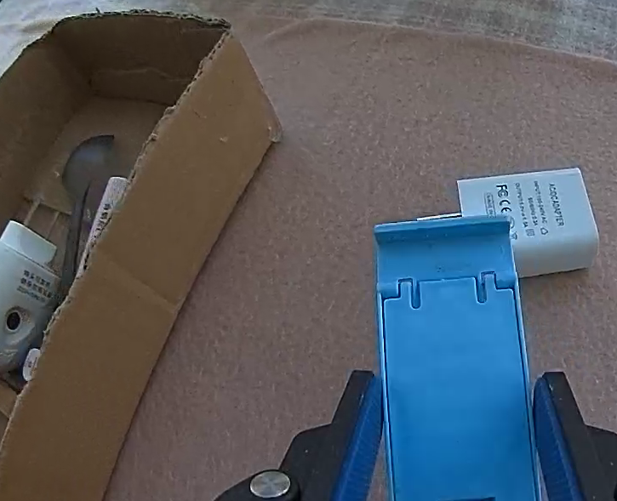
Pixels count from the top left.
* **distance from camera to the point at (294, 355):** 0.196 metres
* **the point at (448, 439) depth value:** 0.113 metres
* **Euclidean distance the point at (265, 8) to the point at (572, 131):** 0.209 metres
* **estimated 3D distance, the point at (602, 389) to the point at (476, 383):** 0.072 metres
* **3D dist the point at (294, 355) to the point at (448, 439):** 0.091 metres
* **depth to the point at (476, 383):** 0.116 metres
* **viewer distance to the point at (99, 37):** 0.263 metres
